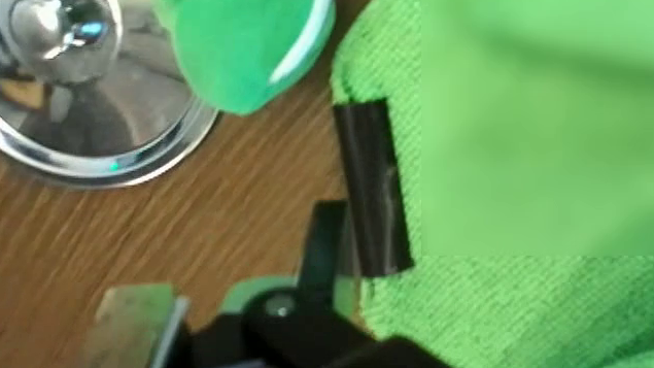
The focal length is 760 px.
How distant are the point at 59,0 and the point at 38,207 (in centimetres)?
6.8

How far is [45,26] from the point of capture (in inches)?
8.92

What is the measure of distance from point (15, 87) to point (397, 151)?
11.6cm

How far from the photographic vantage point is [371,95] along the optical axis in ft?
0.655

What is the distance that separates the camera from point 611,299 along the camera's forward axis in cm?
19.0

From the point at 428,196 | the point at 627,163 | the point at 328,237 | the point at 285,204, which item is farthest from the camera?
the point at 285,204

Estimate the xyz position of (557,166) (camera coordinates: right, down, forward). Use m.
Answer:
(0.059, -0.004, 0.188)

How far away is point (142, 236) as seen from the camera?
0.247 meters

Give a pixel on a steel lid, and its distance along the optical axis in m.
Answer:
[50,30], 0.227 m

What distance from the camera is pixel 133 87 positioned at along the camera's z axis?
22.6cm

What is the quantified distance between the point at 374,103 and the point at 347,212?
0.183 feet

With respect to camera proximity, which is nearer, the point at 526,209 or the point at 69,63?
the point at 526,209

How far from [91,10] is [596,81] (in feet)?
0.459

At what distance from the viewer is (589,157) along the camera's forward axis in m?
0.184

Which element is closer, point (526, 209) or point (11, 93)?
point (526, 209)

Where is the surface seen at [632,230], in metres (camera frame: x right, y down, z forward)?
(0.078, 0.012, 0.184)

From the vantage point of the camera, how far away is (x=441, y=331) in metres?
0.209

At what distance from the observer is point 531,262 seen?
19.6cm
